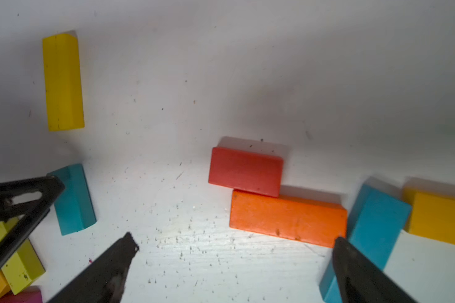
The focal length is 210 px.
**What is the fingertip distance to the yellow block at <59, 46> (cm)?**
The fingertips are 23.8 cm from the yellow block at <59, 46>.

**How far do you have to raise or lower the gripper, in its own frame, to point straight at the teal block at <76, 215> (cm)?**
The up/down offset of the teal block at <76, 215> from the tool axis, in the tool frame, is 7.1 cm down.

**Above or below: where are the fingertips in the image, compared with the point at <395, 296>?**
The fingertips appear above the point at <395, 296> in the image.

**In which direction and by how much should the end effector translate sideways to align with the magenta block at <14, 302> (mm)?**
Around 226 mm left.

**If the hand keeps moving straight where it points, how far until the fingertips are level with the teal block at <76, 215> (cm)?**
8.1 cm or so.

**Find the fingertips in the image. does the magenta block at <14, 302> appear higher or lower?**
In the image, the magenta block at <14, 302> appears lower than the fingertips.

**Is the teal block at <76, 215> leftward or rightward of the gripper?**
It's left for the teal block at <76, 215>.

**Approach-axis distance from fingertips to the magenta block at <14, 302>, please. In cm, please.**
Around 5.7 cm to go.

